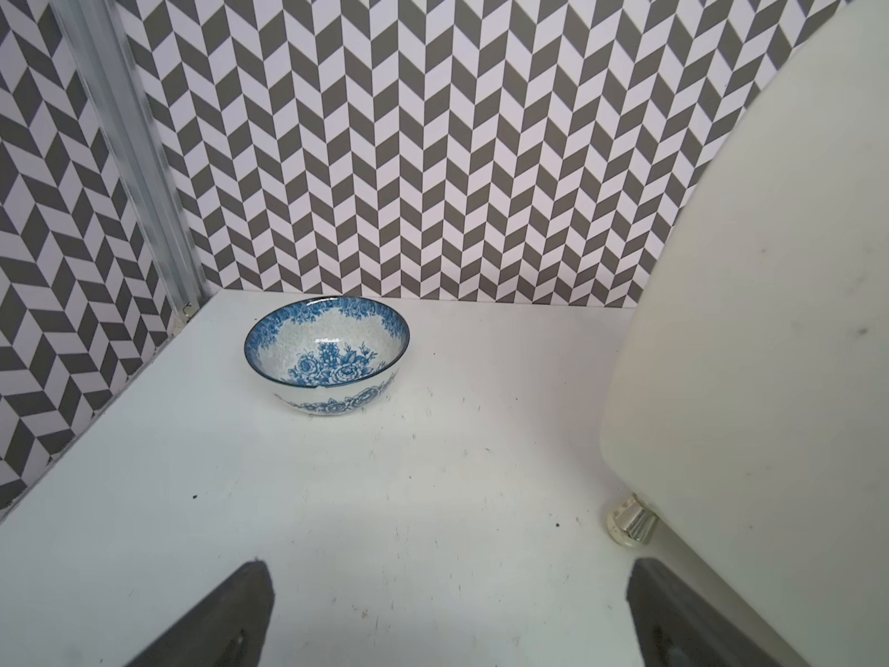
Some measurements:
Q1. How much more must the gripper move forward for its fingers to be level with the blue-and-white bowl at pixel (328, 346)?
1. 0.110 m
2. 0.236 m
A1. 2

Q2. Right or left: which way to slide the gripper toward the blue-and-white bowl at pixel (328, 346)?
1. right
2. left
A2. 2

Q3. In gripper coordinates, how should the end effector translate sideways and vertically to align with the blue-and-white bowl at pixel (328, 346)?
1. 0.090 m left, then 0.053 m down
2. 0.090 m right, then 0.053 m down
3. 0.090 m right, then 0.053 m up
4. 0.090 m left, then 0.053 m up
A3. 1

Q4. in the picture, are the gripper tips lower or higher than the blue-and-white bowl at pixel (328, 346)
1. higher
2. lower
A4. 2

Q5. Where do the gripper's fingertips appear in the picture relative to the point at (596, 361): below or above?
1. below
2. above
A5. 1

